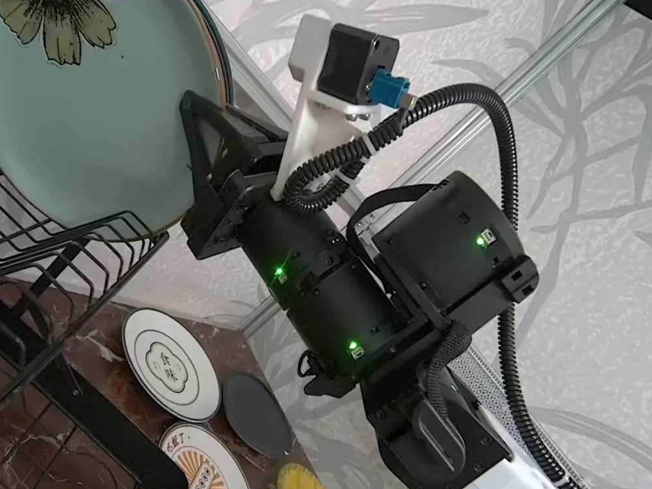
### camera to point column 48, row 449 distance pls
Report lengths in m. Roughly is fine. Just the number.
0.40

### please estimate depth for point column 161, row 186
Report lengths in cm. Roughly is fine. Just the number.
34

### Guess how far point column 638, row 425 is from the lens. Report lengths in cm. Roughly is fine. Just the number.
76

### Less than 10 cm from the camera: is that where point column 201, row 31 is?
no

